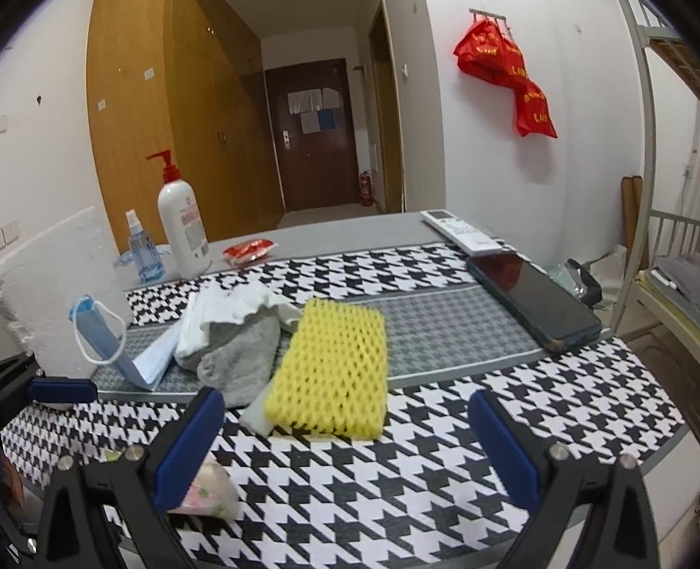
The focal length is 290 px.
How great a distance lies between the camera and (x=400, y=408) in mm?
168

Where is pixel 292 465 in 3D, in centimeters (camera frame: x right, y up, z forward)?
(-3.2, -10.1, 13.8)

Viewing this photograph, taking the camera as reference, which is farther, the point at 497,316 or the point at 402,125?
the point at 402,125

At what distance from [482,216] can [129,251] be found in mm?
1943

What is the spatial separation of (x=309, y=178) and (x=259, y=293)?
3.728 metres

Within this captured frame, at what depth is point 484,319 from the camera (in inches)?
9.30

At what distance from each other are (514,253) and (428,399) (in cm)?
24.5

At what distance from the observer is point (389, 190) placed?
2.714 m

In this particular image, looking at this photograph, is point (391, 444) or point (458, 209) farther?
point (458, 209)

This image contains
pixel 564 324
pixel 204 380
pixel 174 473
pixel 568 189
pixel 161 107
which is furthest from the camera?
pixel 568 189

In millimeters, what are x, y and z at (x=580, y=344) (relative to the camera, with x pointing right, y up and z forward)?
(193, -45, 183)

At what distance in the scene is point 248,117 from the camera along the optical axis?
2.364 m

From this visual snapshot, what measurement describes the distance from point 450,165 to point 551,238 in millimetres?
754

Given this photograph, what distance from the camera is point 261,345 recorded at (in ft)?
0.678

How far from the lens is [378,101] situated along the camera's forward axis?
232.5 cm

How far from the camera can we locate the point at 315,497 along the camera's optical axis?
120 mm

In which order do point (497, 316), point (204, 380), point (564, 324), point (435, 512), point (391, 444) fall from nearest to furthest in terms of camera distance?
point (435, 512) → point (391, 444) → point (204, 380) → point (564, 324) → point (497, 316)

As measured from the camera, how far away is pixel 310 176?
3.643 m

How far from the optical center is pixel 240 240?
507 mm

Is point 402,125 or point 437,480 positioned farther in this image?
point 402,125

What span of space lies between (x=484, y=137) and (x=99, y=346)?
1.439 m

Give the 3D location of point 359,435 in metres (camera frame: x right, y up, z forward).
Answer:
(0.006, -0.087, 0.153)

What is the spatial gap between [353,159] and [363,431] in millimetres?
3838
